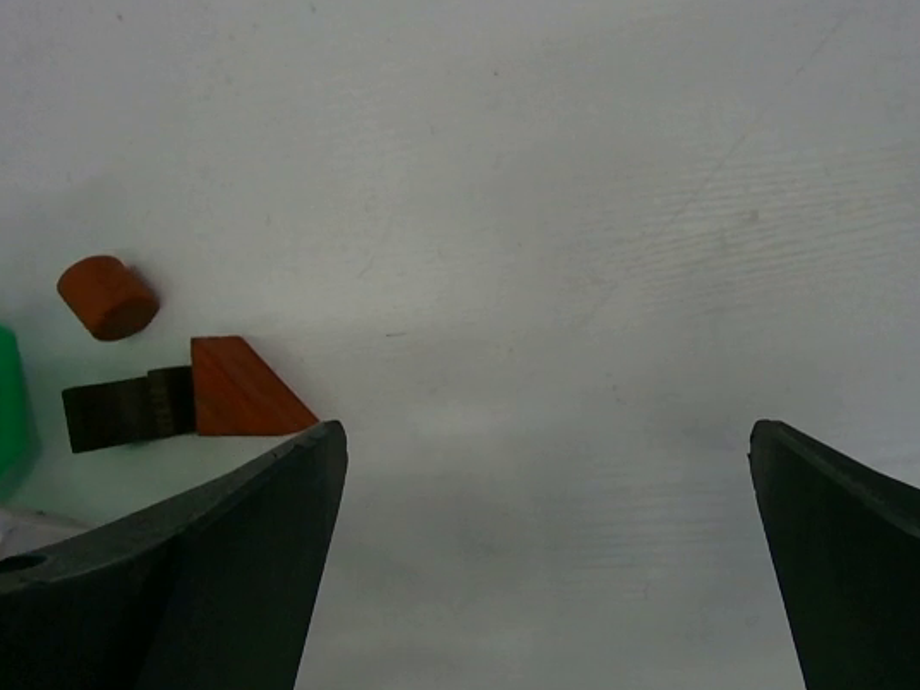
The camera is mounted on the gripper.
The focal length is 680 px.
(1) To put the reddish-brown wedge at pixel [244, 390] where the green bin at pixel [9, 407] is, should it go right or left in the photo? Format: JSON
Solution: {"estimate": "left"}
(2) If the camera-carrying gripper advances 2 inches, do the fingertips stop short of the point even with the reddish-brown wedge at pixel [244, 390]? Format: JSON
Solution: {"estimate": true}
